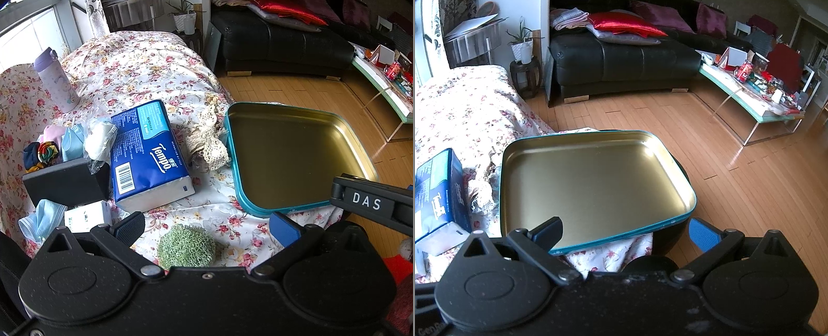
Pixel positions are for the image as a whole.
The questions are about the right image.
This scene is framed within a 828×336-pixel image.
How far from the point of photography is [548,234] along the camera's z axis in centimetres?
10.3

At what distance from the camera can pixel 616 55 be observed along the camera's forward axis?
94.9cm

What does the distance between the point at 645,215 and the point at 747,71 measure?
117.0 cm

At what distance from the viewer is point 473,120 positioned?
374 millimetres

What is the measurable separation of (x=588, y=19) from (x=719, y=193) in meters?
1.28

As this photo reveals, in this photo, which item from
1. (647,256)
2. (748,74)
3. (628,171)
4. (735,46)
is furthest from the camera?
(735,46)

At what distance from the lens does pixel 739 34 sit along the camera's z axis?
253.5 cm

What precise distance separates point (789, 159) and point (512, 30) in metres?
2.06

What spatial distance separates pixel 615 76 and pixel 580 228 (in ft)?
3.27

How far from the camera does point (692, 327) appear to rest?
0.03 metres

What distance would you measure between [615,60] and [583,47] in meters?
0.19

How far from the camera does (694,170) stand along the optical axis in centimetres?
87.5

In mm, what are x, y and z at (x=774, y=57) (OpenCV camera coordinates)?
(2292, -1691, 1916)

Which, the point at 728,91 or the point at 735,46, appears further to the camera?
the point at 735,46

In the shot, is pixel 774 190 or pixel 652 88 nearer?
pixel 774 190

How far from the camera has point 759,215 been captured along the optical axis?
742 mm

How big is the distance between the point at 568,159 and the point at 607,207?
0.11 metres

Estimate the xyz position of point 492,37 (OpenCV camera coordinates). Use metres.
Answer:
(-0.653, -0.656, 0.660)

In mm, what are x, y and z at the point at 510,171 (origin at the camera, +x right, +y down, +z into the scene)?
(-186, 7, 290)

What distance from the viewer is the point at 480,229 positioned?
224mm

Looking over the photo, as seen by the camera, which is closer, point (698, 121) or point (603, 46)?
point (603, 46)

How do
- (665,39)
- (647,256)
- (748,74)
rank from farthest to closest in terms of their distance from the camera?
(665,39)
(748,74)
(647,256)

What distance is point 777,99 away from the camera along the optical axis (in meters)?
0.91
